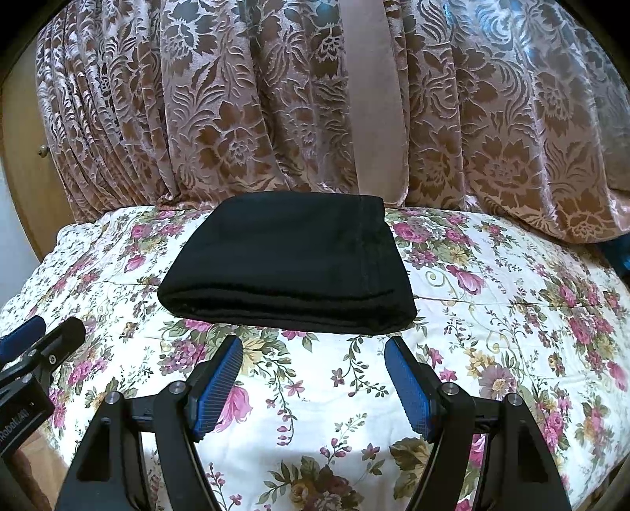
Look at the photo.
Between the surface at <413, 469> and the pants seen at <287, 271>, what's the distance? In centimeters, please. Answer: 22.4 cm
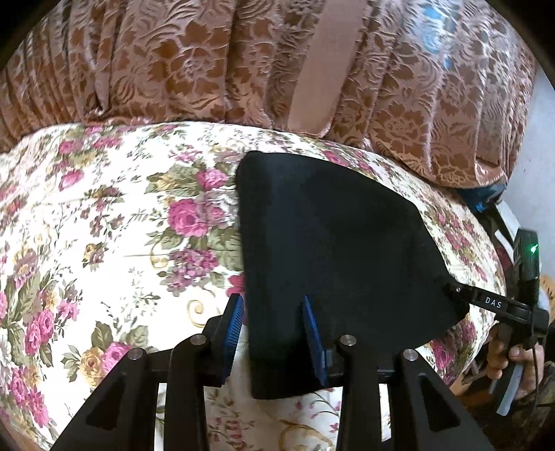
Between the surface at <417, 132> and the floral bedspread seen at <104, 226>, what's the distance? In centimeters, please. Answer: 73.8 cm
